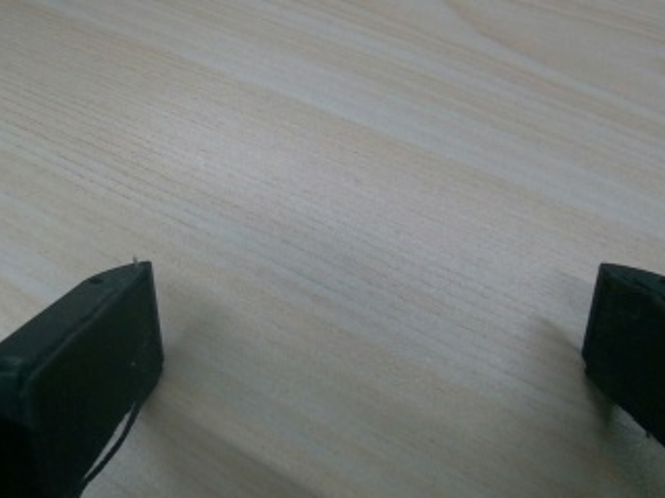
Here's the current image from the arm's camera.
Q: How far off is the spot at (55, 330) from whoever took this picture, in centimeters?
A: 6.2
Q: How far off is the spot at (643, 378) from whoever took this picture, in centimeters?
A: 7.2
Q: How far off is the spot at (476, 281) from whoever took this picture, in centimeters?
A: 11.3
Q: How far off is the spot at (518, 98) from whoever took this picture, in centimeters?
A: 13.5
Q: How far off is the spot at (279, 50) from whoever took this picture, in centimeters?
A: 14.3
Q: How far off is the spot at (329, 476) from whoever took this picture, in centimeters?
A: 9.3
